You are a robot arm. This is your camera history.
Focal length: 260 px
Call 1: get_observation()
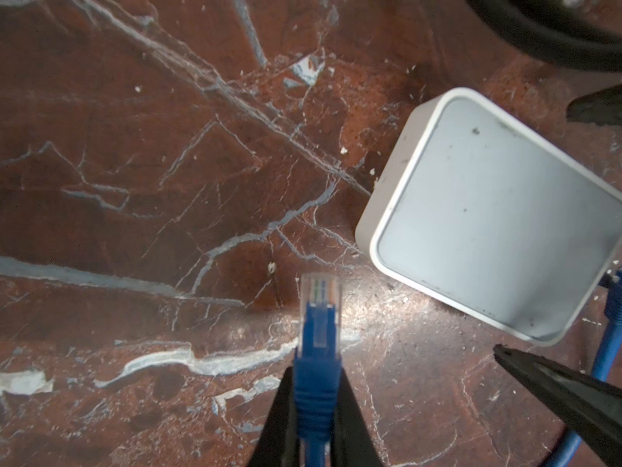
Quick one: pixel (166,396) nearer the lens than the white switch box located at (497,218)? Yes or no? No.
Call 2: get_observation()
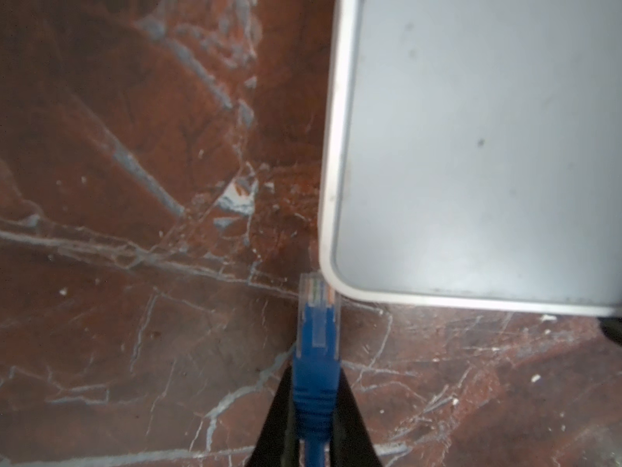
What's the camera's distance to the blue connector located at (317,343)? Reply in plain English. Roughly 7.1cm.
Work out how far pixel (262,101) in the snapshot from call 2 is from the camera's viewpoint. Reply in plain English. Looks like 6.8cm.
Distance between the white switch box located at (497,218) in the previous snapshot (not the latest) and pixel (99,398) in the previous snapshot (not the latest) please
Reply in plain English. That's roughly 19.3cm.
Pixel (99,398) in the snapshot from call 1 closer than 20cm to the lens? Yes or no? Yes.
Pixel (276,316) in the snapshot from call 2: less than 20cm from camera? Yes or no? Yes.
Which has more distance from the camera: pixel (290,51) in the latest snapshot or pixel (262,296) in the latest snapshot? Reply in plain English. My answer is pixel (262,296) in the latest snapshot.
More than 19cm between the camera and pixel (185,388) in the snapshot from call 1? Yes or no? No.
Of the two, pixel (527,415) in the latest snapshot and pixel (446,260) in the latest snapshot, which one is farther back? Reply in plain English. Pixel (527,415) in the latest snapshot sits farther back.
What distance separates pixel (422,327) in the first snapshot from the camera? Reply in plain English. Looks like 13.5cm.
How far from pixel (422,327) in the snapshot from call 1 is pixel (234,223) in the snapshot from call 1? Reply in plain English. Approximately 10.6cm.
